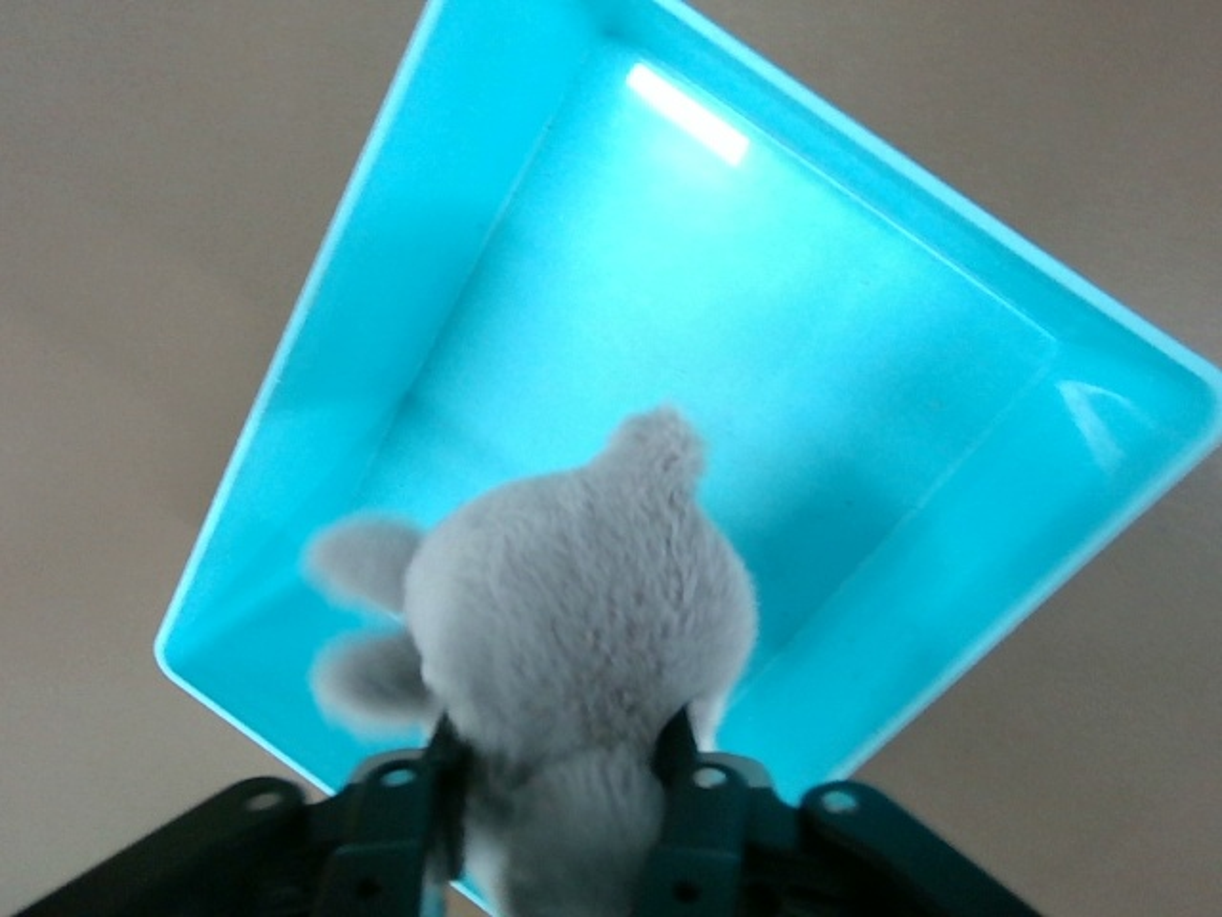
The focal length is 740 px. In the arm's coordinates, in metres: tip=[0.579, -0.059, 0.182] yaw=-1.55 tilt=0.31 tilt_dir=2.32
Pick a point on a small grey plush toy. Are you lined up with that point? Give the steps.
Small grey plush toy: pixel (575, 610)
Where the gripper would land: (570, 746)
Gap right in the image: about 0.009 m
Gap up in the image: about 0.045 m
Image right, in the arm's axes = (cos(yaw), sin(yaw)) = (cos(-1.55), sin(-1.55)) = (0.021, -1.000)
Image up, in the arm's axes = (-sin(yaw), cos(yaw)) = (1.000, 0.021)
Move = gap right * image right + gap up * image up = 0.009 * (0.021, -1.000) + 0.045 * (1.000, 0.021) = (0.045, -0.008) m
Goal = tip + move = (0.579, -0.059) + (0.045, -0.008) = (0.624, -0.067) m
Length of the move = sqrt(0.045^2 + (-0.008)^2) = 0.046 m
Lined up (within 0.02 m)? 0.046 >= 0.02, so no
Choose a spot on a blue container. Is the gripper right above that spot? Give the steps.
Blue container: pixel (604, 218)
Where the gripper would land: (570, 746)
Gap right in the image: about -0.036 m (measured in the arm's xy plane; from this camera angle, the point appears right of the landing spot)
Gap up in the image: about 0.118 m
Image right, in the arm's axes = (cos(yaw), sin(yaw)) = (cos(-1.55), sin(-1.55)) = (0.021, -1.000)
Image up, in the arm's axes = (-sin(yaw), cos(yaw)) = (1.000, 0.021)
Move = gap right * image right + gap up * image up = -0.036 * (0.021, -1.000) + 0.118 * (1.000, 0.021) = (0.117, 0.038) m
Goal = tip + move = (0.579, -0.059) + (0.117, 0.038) = (0.696, -0.021) m
Length of the move = sqrt(0.117^2 + 0.038^2) = 0.123 m
Lined up (within 0.02 m)? 0.123 >= 0.02, so no
